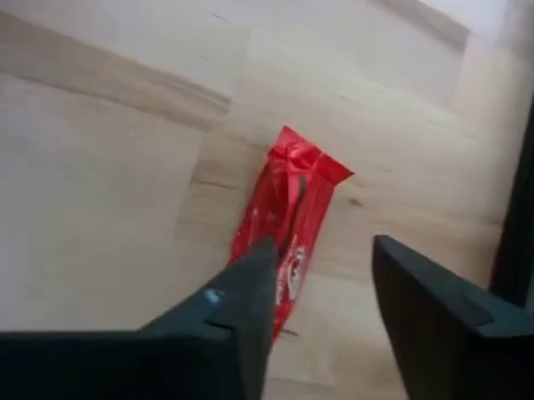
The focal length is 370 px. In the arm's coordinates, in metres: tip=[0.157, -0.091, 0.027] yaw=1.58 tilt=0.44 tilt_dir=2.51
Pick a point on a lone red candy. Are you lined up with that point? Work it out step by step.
Lone red candy: at (282, 222)
Where the gripper would land: (302, 240)
Offset right in the image ≈ -0.008 m
Offset up in the image ≈ 0.007 m
Image right, in the arm's axes = (cos(yaw), sin(yaw)) = (cos(1.58), sin(1.58)) = (-0.009, 1.000)
Image up, in the arm's axes = (-sin(yaw), cos(yaw)) = (-1.000, -0.009)
Move = offset right * image right + offset up * image up = -0.008 * (-0.009, 1.000) + 0.007 * (-1.000, -0.009) = (-0.007, -0.008) m
Target = tip + move = (0.157, -0.091) + (-0.007, -0.008) = (0.150, -0.099) m
Distance to move = sqrt((-0.007)^2 + (-0.008)^2) = 0.011 m
Lined up (within 0.02 m)? 0.011 < 0.02, so yes
